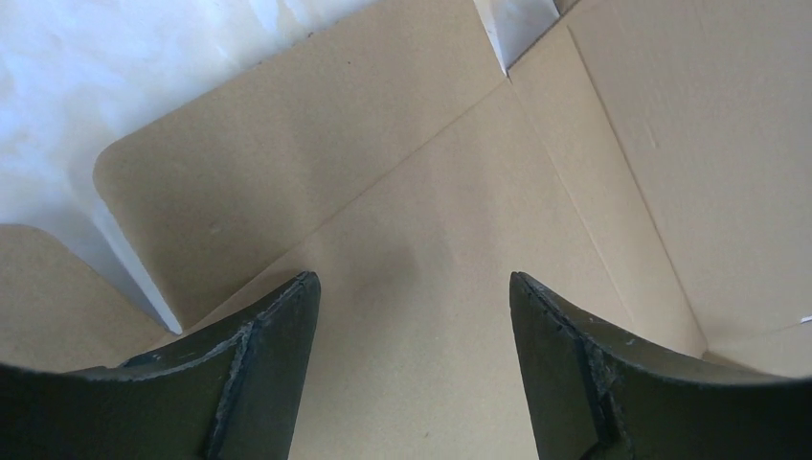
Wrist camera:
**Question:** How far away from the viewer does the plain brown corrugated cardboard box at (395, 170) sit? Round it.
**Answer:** 17 cm

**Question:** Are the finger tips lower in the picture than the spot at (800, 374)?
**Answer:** no

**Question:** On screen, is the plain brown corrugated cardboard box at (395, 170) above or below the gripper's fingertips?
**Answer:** above

